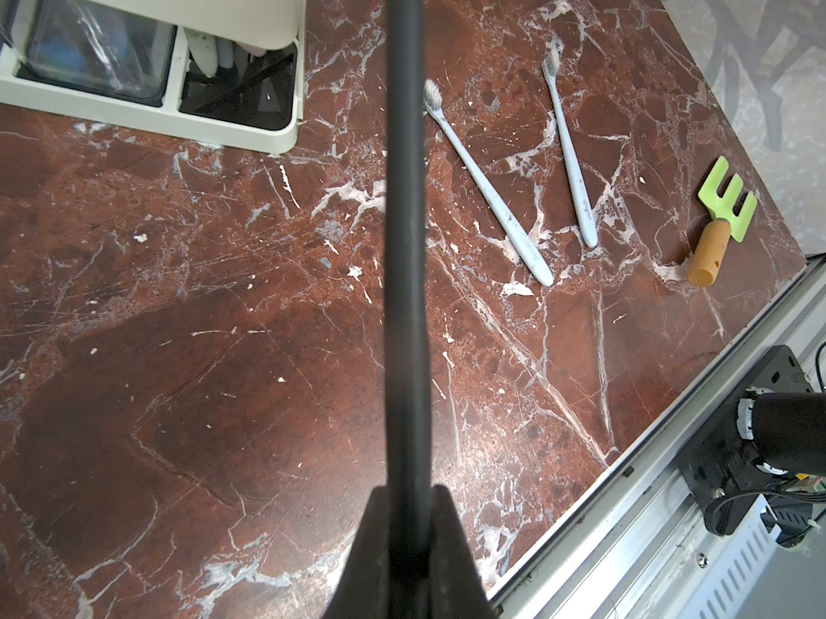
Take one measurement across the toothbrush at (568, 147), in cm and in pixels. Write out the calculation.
Physical span ≈ 18.6 cm
Edges: (548, 53), (591, 248)
Span in the image = √((591 − 548)² + (248 − 53)²) = 200 px
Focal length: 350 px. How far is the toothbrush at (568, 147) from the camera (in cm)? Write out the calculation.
Distance from the camera = focal length × physical span ÷ span in the image = 350 × 18.6 ÷ 200 = 32.6 cm
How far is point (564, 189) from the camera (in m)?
0.325
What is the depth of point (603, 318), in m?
0.307
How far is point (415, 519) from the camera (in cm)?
6.7
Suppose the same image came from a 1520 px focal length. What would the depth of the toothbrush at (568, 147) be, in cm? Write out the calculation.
Distance from the camera = focal length × physical span ÷ span in the image = 1520 × 18.6 ÷ 200 = 141.4 cm
